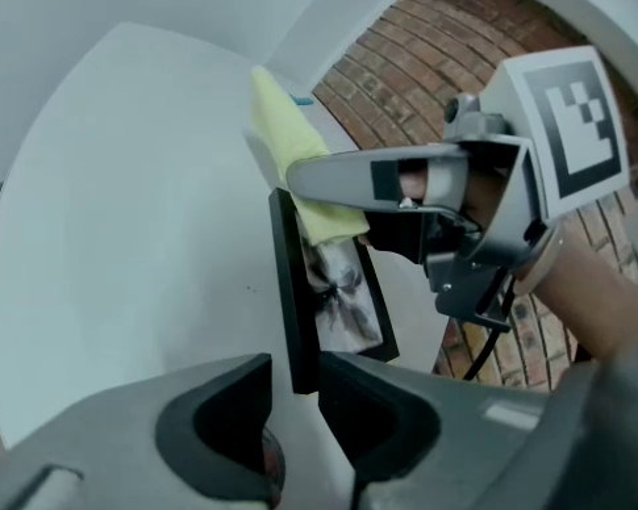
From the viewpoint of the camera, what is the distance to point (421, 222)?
129 millimetres

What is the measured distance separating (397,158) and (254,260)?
3.94 inches

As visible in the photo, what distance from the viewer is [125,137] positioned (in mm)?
91

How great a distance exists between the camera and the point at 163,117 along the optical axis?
12.2 cm

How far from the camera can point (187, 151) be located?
12.5cm

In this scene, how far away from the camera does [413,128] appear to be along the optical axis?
432 mm

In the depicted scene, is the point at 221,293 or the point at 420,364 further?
the point at 420,364

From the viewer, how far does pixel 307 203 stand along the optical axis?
13.4 cm

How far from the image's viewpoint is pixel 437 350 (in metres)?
0.275

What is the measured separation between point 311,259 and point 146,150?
0.480ft

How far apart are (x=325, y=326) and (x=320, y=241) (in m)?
0.059

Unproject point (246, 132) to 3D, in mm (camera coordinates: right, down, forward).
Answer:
(-77, -138, 192)

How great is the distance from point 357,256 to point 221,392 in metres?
0.165

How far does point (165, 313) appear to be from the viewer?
0.075m

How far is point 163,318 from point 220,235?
60 mm

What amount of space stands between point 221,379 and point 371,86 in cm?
69.8

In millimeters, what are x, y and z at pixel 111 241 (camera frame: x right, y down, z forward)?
(-102, -8, 68)

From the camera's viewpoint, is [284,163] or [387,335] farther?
[387,335]

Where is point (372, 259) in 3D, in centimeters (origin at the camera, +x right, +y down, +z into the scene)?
(6.8, 0.6, 24.8)

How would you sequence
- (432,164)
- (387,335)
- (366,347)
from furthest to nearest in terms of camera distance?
(387,335) → (366,347) → (432,164)

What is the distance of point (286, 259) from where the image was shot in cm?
13.1

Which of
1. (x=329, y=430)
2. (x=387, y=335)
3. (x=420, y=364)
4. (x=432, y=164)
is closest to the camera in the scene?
(x=432, y=164)

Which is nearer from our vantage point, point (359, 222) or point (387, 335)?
point (359, 222)
